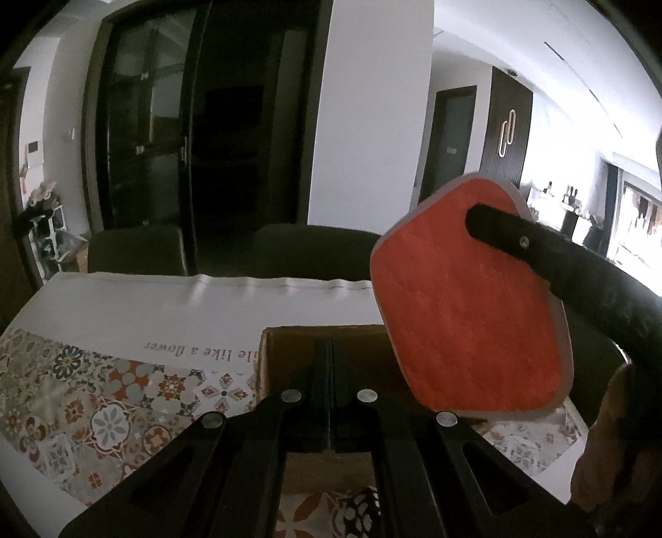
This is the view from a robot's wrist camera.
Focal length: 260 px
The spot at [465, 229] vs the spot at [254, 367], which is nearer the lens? the spot at [465, 229]
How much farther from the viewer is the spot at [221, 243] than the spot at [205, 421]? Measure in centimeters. 150.4 centimetres
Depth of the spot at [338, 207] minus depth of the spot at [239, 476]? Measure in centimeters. 135.0 centimetres
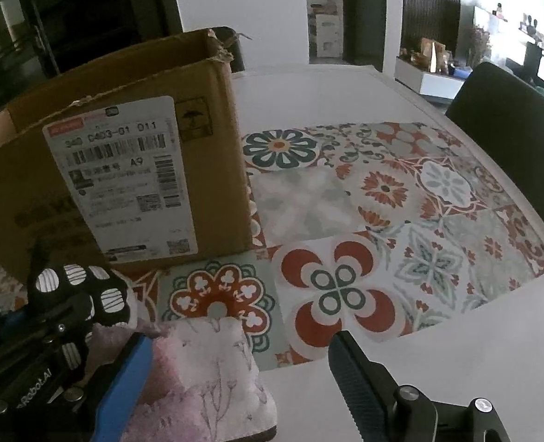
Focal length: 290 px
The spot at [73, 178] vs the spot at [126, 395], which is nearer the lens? the spot at [126, 395]
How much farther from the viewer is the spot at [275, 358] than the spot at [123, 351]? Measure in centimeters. 8.5 centimetres
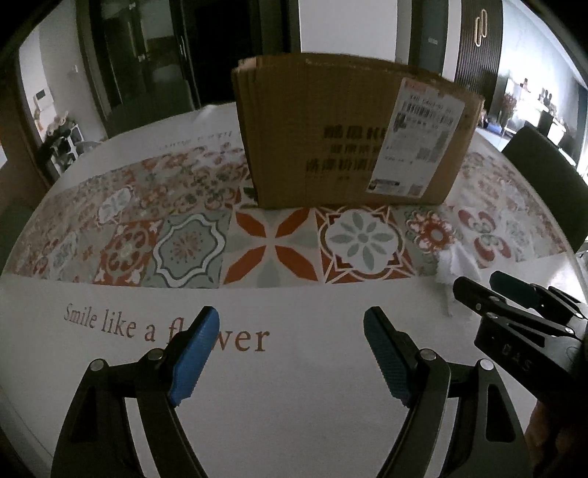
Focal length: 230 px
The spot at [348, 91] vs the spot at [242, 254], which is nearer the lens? the spot at [348, 91]
